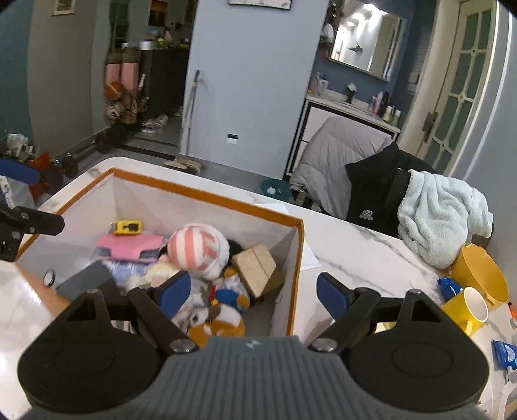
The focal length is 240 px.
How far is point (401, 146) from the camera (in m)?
1.534
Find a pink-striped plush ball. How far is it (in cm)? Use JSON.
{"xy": [199, 247], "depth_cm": 25.6}
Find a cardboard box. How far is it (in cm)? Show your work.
Position in the image: (257, 267)
Edge pixels: (245, 249), (270, 291)
Apparent size = √((270 - 245)² + (291 - 249)²) = 49 px
Real size ≈ 6.0 cm
Distance from the camera = focal length × real size / apparent size = 240 × 6.0 / 49 = 29.4 cm
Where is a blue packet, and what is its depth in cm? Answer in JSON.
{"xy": [451, 288], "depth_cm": 35.9}
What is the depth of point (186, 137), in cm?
179.9
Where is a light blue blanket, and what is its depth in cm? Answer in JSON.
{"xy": [439, 216], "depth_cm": 46.4}
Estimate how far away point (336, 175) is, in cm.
81.9
